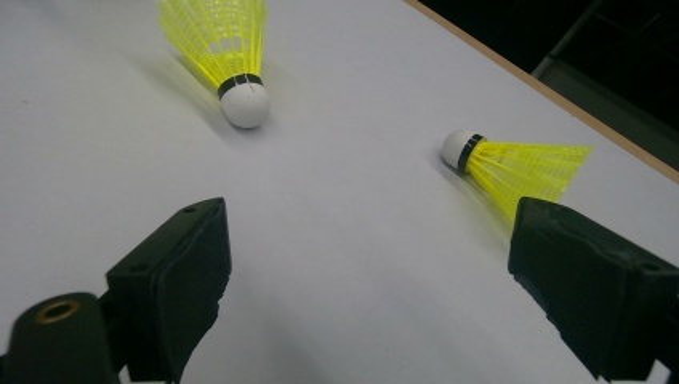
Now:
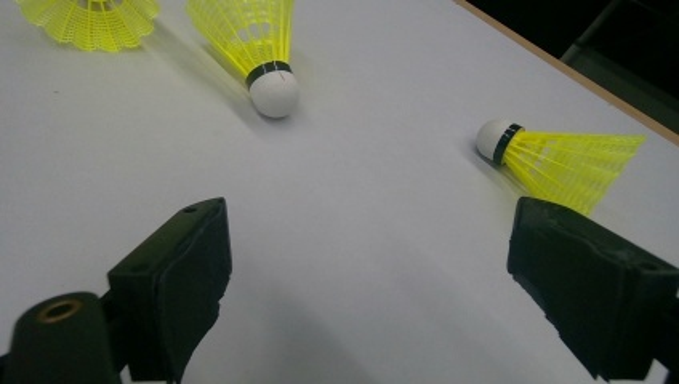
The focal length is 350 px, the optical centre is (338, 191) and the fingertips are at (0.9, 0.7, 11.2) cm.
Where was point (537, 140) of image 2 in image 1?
[497, 149]
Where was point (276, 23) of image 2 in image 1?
[247, 37]
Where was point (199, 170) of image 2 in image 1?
[171, 179]
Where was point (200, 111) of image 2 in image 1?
[173, 121]
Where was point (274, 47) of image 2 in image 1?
[245, 60]
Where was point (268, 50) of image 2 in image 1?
[239, 63]
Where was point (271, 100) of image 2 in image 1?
[242, 111]
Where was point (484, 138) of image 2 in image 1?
[449, 147]
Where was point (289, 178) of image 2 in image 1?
[259, 186]
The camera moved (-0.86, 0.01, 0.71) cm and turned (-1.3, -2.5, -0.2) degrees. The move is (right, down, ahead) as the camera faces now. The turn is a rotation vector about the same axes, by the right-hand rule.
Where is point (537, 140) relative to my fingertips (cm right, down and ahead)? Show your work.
Same point in image 1: (497, 149)
Lens distortion: small
With the camera's turn undone = (497, 149) rotated by (1.3, 2.5, 0.2) degrees = (516, 141)
Disparity in x = 516 - 537 = -21 px
Pixels from centre = 516 - 338 = 178 px
Depth = (focal length × move right - pixels from centre × move ahead) / disparity = (350 × (-0.86) - 178 × 0.71) / (-21) = (-301 - 126.38) / (-21) = -427.38 / (-21) = 20.4 cm
Right of the camera = (x - centre x) × depth / focal length = (537 - 338) × 20.4 / 350 = 11.6 cm
Down from the camera = (y - centre y) × depth / focal length = (140 - 191) × 20.4 / 350 = -3.0 cm
From the fingertips = (right, down, depth) - fingertips = (11.6, -3.0, 20.4) - (0.9, 0.7, 11.2) = (10.7, -3.7, 9.2) cm
Between the fingers? no
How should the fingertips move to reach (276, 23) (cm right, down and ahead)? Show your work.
Same point in image 1: (247, 37)
Lens distortion: small
With the camera's turn undone = (247, 37) rotated by (1.3, 2.5, 0.2) degrees = (263, 29)
Disparity in x = 263 - 276 = -13 px
Pixels from centre = 263 - 338 = -75 px
Depth = (focal length × move right - pixels from centre × move ahead) / disparity = (350 × (-0.86) - (-75) × 0.71) / (-13) = (-301 - (-53.25)) / (-13) = -247.75 / (-13) = 19.1 cm
Right of the camera ≈ -3.5 cm
Down from the camera ≈ -9.3 cm
From the fingertips = (right, down, depth) - fingertips = (-3.5, -9.3, 19.1) - (0.9, 0.7, 11.2) = (-4.4, -10.0, 7.9) cm
Between the fingers? no
